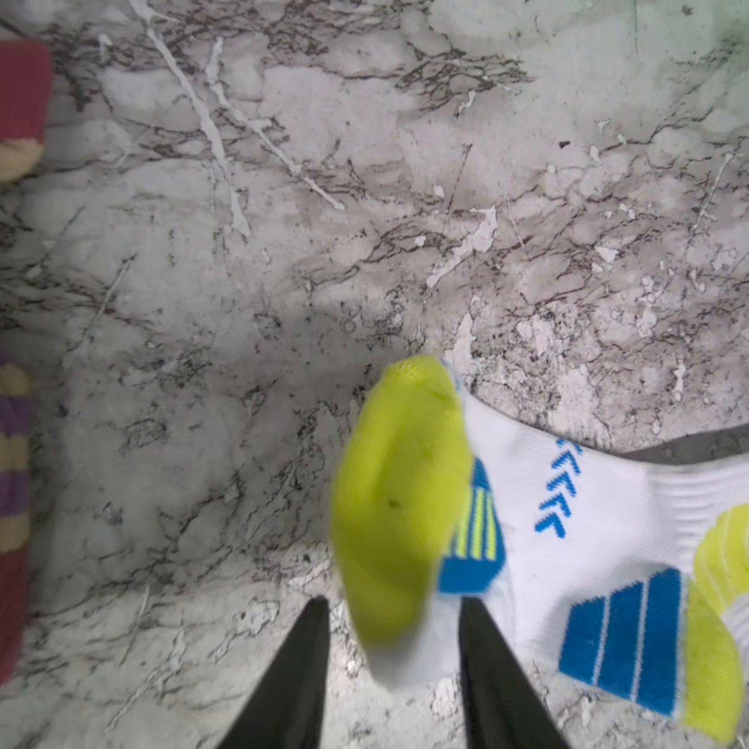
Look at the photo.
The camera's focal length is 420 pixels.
How far are the pincers' tips from the sock near (x=646, y=575)?
=> 15.2 cm
